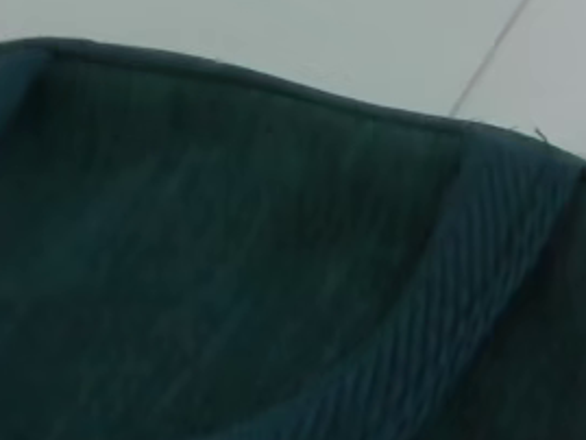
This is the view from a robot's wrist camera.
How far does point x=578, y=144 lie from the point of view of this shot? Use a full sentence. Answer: The distance from the camera to point x=578, y=144 comes out to 84.6 centimetres.
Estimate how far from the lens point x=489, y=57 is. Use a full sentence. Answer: Point x=489, y=57 appears at a camera distance of 73.1 centimetres.
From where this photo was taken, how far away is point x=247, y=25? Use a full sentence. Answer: Along the camera's viewing axis, point x=247, y=25 is 58.1 centimetres out.
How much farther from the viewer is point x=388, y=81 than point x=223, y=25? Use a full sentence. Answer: With point x=223, y=25 set to zero depth, point x=388, y=81 sits at 10.3 centimetres.
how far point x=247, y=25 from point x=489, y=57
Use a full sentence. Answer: Taking depth into account, point x=247, y=25 and point x=489, y=57 are 19.6 centimetres apart.
